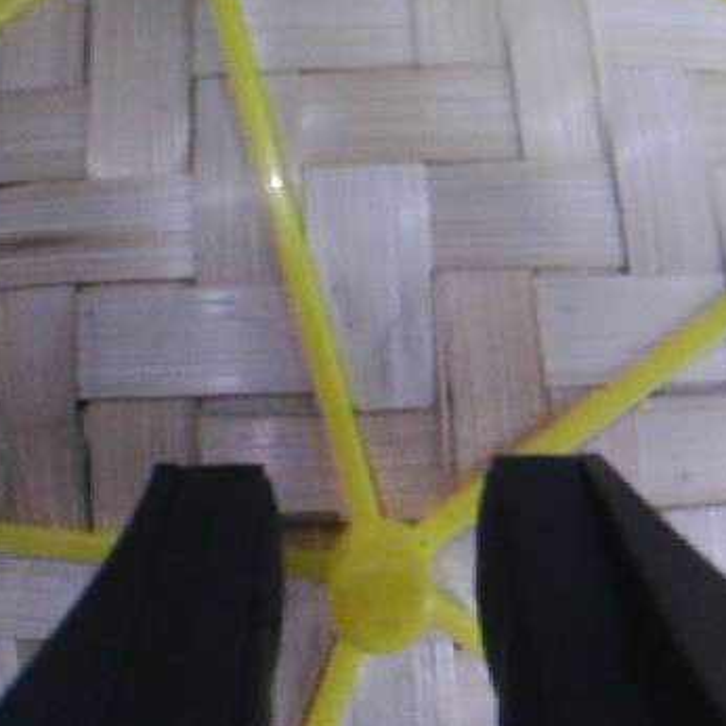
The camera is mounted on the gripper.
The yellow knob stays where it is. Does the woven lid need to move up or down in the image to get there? down
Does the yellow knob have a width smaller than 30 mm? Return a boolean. true
